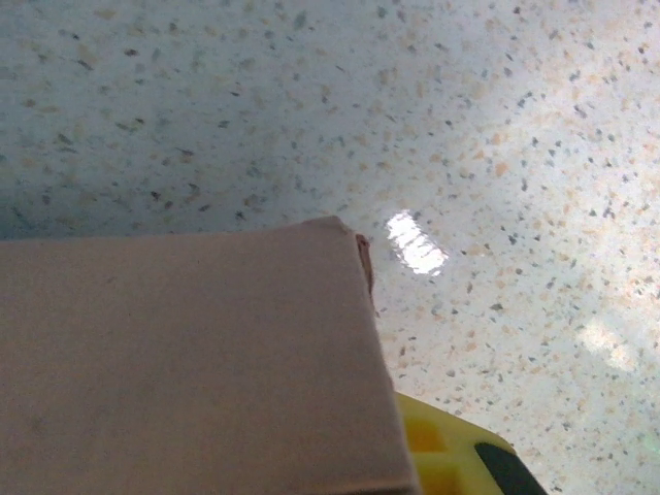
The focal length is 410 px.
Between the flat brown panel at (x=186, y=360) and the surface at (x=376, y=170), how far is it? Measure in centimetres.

7.7 cm.

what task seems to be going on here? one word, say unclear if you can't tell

unclear

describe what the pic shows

A brown cardboard-like box fills the lower left over a shiny speckled surface, with part of a yellow and dark green object showing at the bottom.

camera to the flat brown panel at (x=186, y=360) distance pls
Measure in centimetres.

4.8 cm.

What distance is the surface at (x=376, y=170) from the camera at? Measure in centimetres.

11.0 cm.

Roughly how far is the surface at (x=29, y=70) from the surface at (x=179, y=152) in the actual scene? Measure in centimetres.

3.3 cm.

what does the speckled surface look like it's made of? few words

terrazzo or speckled stone

